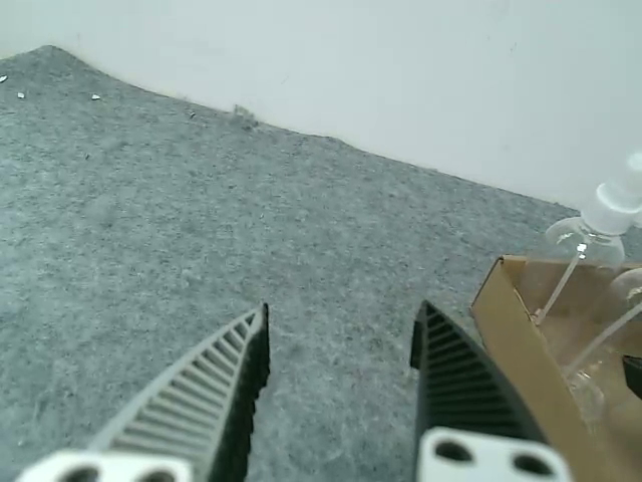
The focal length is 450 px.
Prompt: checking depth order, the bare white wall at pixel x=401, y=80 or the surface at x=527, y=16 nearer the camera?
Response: I'd say the surface at x=527, y=16.

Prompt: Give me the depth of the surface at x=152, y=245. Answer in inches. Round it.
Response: The surface at x=152, y=245 sits about 15 in away.

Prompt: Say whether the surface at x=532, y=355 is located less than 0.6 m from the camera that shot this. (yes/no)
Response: yes

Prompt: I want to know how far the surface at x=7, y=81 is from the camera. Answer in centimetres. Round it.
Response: Close to 52 cm.

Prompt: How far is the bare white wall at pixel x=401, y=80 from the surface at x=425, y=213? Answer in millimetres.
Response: Estimated: 166 mm.

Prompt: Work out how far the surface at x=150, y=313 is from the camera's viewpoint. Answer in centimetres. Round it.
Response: About 33 cm from the camera.

